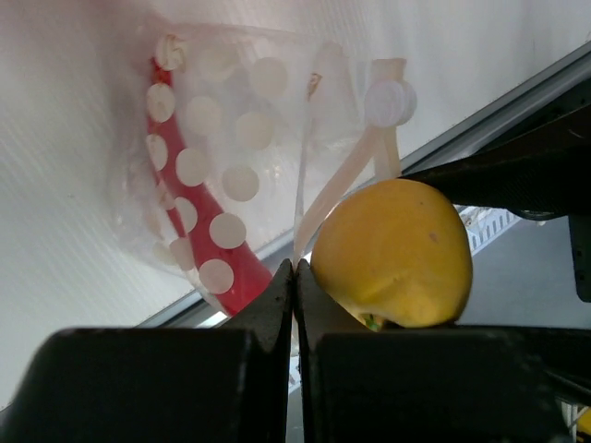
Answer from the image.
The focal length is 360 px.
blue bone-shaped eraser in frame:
false
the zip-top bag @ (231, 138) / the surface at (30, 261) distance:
14.3 cm
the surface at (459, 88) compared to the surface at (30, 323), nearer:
the surface at (30, 323)
